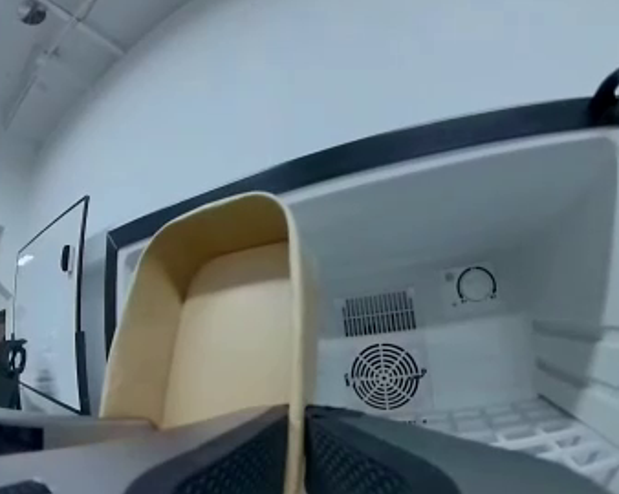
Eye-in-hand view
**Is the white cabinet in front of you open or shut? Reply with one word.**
Open

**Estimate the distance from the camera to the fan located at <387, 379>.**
Roughly 0.304 m.

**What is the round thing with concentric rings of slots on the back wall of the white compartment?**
It is a fan vent cover.

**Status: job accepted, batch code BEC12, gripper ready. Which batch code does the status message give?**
The batch code is BEC12.

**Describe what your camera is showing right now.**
A beige, open-topped container is held up close by dark gripper fingers at the bottom of the view. Behind it is the white interior of a fridge-like cabinet, with a round vent, a rectangular grille and a dial on its back wall. Plain white walls surround the cabinet, and a dark-framed panel stands to the left.

